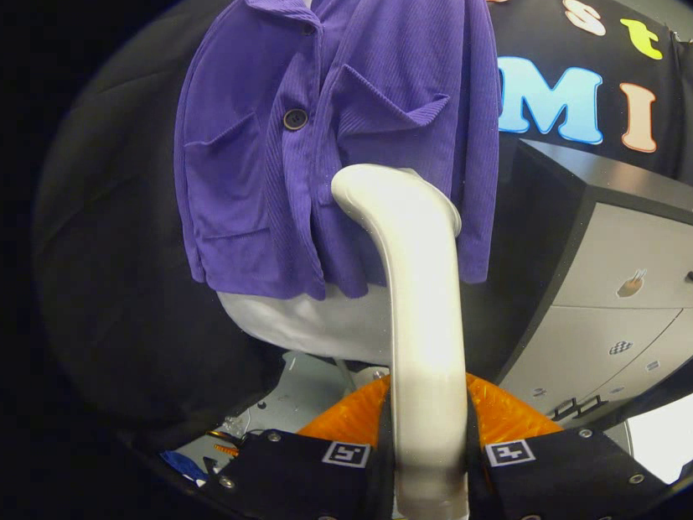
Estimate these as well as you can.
**Who's closer to the camera, the dark button seen at 294,119 or the pale dress form seen at 302,323?**
The dark button

**Between the purple jacket seen at 339,126 and the garment steamer seen at 419,298, which is further from where the shot was taken?**
The purple jacket

**What's the range from the camera to the grey cabinet seen at 637,281? [cm] A rough figure will do. Write numbers in words.**
Seventeen centimetres

